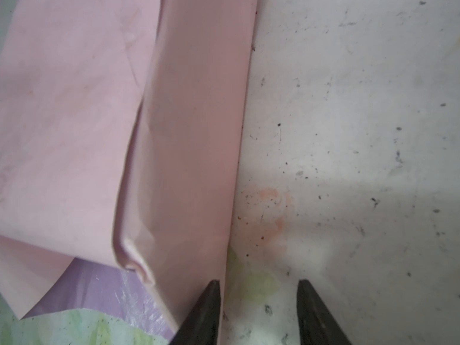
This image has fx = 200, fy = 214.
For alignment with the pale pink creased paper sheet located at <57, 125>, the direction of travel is left.
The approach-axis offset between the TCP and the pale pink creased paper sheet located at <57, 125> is 2.8 cm.
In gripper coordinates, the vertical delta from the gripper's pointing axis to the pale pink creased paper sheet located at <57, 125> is 6.7 cm up.
